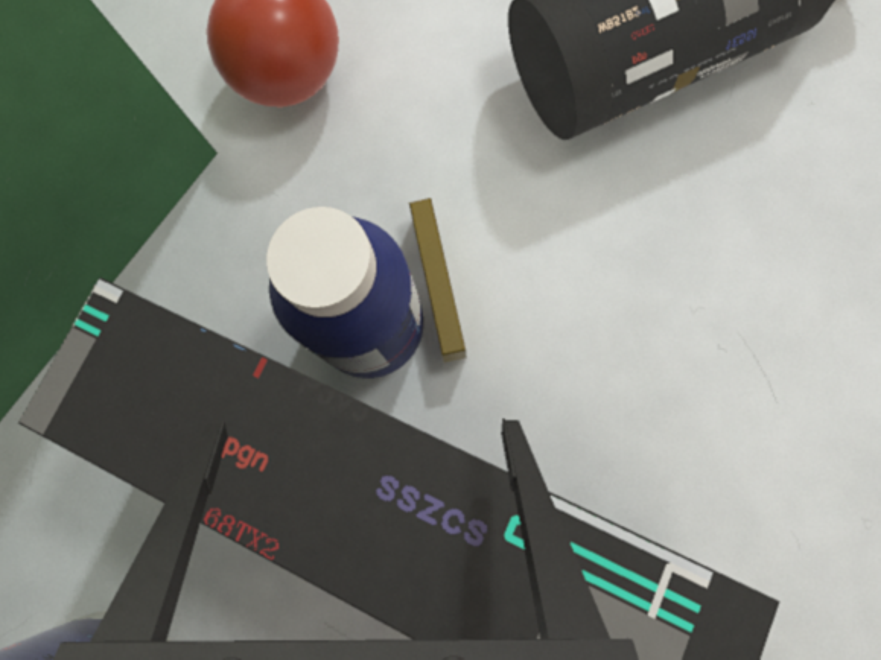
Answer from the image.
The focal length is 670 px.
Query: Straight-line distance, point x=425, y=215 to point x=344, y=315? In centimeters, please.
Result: 8.6
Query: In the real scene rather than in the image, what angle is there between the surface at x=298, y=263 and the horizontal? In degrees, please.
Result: 0
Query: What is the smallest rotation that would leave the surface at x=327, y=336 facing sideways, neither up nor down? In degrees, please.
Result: 28
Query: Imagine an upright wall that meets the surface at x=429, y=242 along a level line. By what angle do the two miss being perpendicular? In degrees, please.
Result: 0
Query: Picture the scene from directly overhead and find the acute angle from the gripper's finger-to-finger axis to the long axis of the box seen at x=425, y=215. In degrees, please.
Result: 79
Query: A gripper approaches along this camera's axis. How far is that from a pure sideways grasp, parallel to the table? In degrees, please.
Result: 79
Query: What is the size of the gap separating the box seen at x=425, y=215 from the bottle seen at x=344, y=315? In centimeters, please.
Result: 0.4
